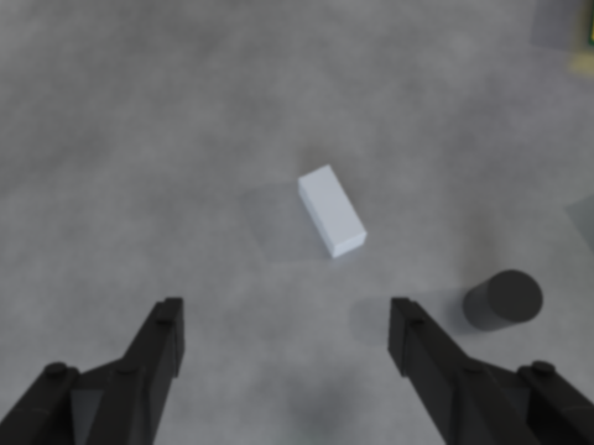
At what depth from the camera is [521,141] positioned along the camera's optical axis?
17.52 inches

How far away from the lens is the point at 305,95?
0.464 metres

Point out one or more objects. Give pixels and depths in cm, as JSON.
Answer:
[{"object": "box", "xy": [331, 210], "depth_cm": 39.6}, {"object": "cylinder", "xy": [503, 300], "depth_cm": 34.9}]

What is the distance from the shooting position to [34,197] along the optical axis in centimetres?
44.4

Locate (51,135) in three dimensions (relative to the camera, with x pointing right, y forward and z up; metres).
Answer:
(-0.220, 0.461, 0.078)

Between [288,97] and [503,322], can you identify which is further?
[288,97]

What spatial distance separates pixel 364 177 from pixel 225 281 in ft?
0.464

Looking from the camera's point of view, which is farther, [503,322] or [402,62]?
[402,62]

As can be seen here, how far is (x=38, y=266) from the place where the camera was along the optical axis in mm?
426

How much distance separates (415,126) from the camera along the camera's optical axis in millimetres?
452

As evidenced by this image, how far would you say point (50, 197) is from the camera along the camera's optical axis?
1.454 feet

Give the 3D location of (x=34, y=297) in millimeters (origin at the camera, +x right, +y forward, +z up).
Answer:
(-214, 418, -61)

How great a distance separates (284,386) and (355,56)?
287 millimetres

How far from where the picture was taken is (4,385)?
39.9cm

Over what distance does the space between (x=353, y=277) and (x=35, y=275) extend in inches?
10.23

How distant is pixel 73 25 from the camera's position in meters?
0.494

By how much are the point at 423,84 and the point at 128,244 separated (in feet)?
0.935
